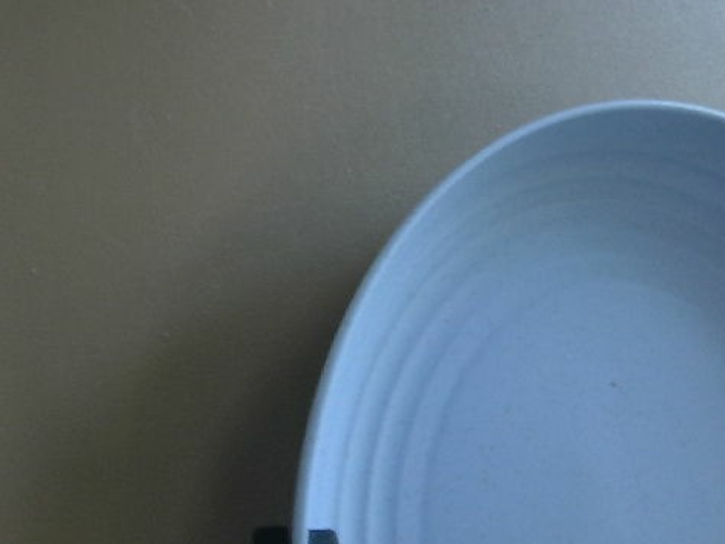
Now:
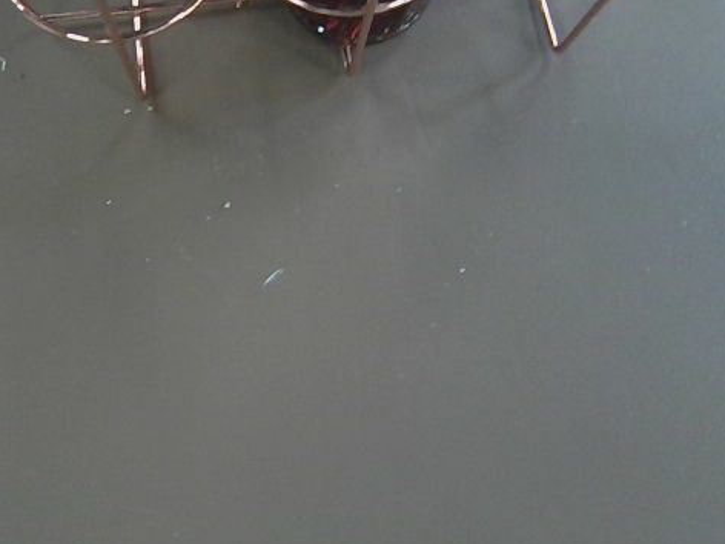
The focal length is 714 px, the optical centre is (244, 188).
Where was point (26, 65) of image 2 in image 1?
out of view
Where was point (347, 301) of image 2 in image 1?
[383, 20]
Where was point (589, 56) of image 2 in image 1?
out of view
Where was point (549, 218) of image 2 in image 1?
out of view
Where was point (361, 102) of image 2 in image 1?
out of view
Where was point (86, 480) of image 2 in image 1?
[36, 265]
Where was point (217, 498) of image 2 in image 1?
[237, 277]
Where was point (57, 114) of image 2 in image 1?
out of view
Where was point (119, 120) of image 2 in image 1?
out of view
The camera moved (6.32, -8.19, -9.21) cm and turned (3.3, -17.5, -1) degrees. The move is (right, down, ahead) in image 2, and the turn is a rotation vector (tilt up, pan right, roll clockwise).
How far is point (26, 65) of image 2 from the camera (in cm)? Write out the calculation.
Match in image 1: out of view, so can't triangulate
Depth by eye ≈ 31.5 cm
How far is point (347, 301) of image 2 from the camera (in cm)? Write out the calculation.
Match in image 1: (383, 20)
Lens distortion: small
Without the rotation = (383, 20) rotated by (-3.3, 17.5, 1) degrees = (631, 51)
Parallax in x = 631 - 347 = 284 px
Pixels from centre = 631 - 244 = 387 px
Depth = (focal length * move right - pixels from centre * move ahead) / parallax = (714 * 6.32 - 387 * (-9.21)) / 284 = (4512.48 - (-3564.27)) / 284 = 8076.75 / 284 = 28.4 cm
